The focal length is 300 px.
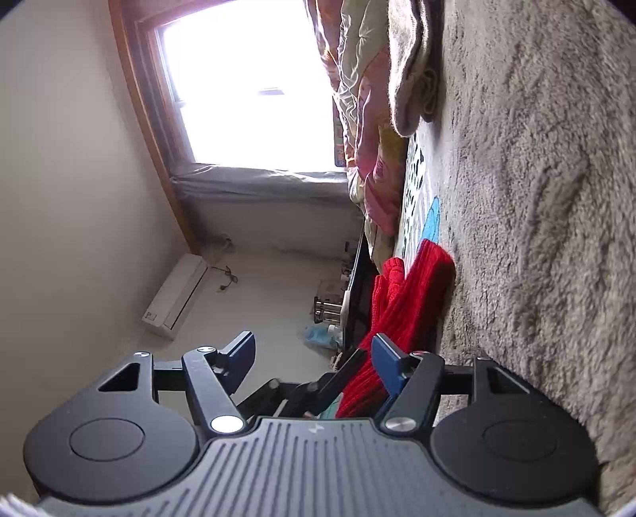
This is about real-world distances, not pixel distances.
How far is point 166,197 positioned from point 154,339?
1.257 metres

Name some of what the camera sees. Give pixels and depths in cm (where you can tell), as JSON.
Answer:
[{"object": "sweater", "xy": [406, 306]}, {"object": "blanket", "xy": [537, 239], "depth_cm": 6.2}, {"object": "window", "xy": [254, 88]}]

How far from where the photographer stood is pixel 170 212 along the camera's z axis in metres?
2.440

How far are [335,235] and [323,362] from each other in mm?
1023

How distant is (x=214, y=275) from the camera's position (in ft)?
8.800

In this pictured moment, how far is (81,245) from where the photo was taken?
1.594 m

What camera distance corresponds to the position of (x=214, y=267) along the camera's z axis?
273.6 cm

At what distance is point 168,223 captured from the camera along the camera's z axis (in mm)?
2442

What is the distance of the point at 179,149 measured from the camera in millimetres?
2183

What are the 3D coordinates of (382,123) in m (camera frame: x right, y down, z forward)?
(0.172, -0.381, 0.693)

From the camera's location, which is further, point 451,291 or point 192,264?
point 192,264

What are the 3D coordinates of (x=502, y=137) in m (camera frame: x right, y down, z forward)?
(0.068, -0.048, 0.084)

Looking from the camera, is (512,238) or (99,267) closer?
(512,238)

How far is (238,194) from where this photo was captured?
222.5cm

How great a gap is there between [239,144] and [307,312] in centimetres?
141.1

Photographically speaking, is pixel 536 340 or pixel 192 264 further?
pixel 192 264

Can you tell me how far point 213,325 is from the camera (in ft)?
7.632

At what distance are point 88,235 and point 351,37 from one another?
2.049m
